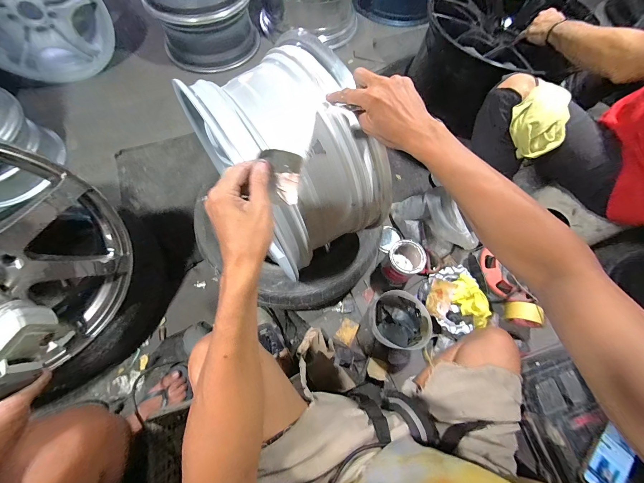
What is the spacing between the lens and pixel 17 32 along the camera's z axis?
3.306 ft

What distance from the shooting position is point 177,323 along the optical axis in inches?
32.18

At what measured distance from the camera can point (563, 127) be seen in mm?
608

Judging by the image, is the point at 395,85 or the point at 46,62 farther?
the point at 46,62

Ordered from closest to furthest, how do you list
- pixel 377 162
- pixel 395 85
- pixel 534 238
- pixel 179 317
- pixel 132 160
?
1. pixel 534 238
2. pixel 395 85
3. pixel 377 162
4. pixel 179 317
5. pixel 132 160

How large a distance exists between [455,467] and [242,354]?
0.852ft

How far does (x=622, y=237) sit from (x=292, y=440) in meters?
1.346

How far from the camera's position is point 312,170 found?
470 mm

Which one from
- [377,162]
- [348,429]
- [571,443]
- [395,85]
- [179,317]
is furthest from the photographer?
[179,317]

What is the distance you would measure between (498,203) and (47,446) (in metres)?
0.620

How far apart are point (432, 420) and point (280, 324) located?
0.468 m

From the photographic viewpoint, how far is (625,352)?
23.0cm

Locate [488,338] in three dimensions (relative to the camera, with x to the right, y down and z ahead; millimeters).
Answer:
(369, 215, 615)

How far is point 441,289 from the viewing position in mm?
827

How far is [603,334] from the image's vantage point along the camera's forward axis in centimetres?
24.7

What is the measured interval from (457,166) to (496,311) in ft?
2.249

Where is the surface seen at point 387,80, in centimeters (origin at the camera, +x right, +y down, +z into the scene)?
(8.8, -21.7, 37.3)

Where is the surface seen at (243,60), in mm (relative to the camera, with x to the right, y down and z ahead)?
(-362, -832, 1268)

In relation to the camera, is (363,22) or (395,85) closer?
(395,85)

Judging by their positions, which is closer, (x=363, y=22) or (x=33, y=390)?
(x=33, y=390)

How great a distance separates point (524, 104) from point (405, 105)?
1.380 feet

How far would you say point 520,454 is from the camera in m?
0.607

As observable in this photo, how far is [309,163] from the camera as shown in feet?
1.520
